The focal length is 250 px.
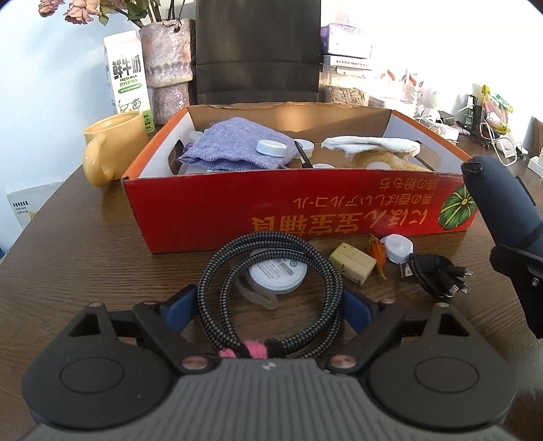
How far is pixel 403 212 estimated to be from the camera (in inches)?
7.41

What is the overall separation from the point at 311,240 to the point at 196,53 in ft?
1.484

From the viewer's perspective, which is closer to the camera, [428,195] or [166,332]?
[166,332]

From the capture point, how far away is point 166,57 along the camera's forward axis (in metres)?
0.390

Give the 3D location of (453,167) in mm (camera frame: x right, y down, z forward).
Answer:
(212, -69, 230)

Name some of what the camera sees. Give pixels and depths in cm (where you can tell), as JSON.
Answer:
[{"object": "brown table", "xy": [85, 254], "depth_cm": 19.2}, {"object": "red cardboard box", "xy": [305, 210], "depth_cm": 17.7}, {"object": "yellowish block", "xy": [353, 263], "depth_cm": 17.3}, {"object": "small white puck", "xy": [397, 248], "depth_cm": 18.7}, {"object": "coiled braided cable", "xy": [272, 238]}, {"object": "purple cloth", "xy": [238, 142], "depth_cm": 23.5}]

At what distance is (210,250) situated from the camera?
19.8 cm

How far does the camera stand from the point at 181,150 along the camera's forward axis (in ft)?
0.894

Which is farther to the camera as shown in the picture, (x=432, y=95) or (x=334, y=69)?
(x=432, y=95)

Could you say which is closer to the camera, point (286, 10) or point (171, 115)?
point (286, 10)

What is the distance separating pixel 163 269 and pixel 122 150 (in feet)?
0.663

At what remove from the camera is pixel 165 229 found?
0.177m

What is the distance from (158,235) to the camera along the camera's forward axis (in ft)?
0.593

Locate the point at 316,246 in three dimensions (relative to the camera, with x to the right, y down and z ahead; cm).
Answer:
(3.7, 1.6, 20.1)

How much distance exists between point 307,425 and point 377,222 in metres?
0.179

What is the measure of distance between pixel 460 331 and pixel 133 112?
42.8 centimetres

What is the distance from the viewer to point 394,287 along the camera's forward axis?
0.169m

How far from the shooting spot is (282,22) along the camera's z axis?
38.0cm
